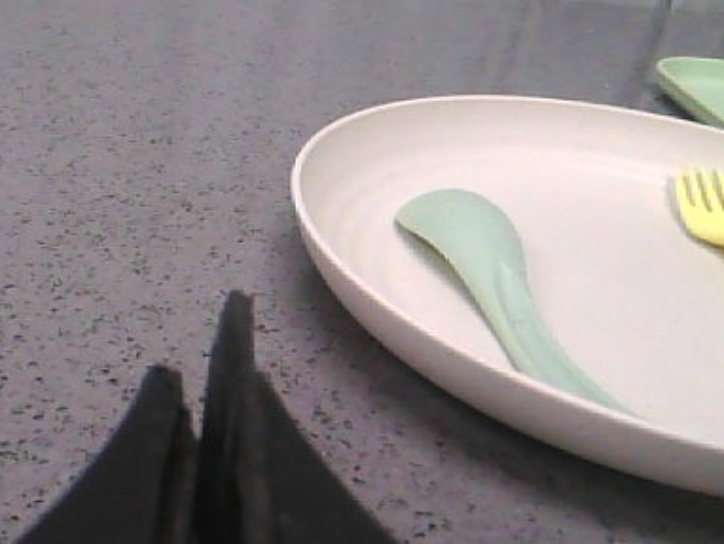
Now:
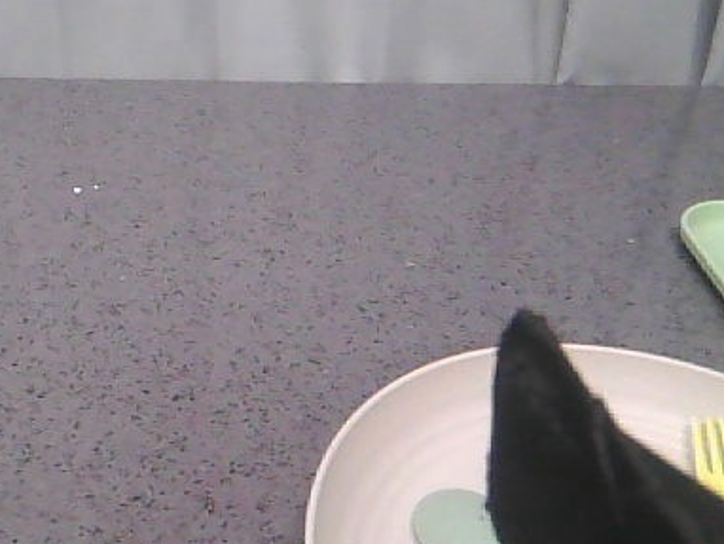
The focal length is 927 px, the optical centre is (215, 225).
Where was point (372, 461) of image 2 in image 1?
[355, 168]
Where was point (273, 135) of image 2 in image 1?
[255, 2]
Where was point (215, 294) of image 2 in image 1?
[194, 85]
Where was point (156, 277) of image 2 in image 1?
[134, 70]
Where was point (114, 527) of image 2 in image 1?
[86, 209]
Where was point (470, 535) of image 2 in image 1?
[455, 219]
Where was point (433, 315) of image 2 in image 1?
hidden
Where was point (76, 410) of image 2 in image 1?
[49, 138]
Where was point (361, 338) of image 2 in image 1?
hidden
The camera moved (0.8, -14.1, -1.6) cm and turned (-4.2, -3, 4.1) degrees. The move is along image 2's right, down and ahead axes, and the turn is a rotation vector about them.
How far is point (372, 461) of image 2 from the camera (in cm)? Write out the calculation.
Same point in image 1: (355, 168)
Lens distortion: small
Corrected for the turn = (355, 168) rotated by (4.2, 3, -4.1) degrees = (399, 87)
Disparity in y = 87 - 461 = -374 px
Pixels from centre = 87 - 225 = -138 px
Depth = (focal length * move down - pixels from centre * move ahead) / disparity = (927 * (-14.1) - (-138) * (-1.6)) / (-374) = (-13070.7 - 220.8) / (-374) = -13291.5 / (-374) = 35.5 cm
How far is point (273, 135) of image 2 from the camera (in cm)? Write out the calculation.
Same point in image 1: (255, 2)
Lens distortion: small
Corrected for the turn = (255, 2) rotated by (4.2, 3, -4.1) degrees = (286, -76)
Disparity in y = -76 - 135 = -211 px
Pixels from centre = -76 - 225 = -301 px
Depth = (focal length * move down - pixels from centre * move ahead) / disparity = (927 * (-14.1) - (-301) * (-1.6)) / (-211) = (-13070.7 - 481.6) / (-211) = -13552.3 / (-211) = 64.2 cm
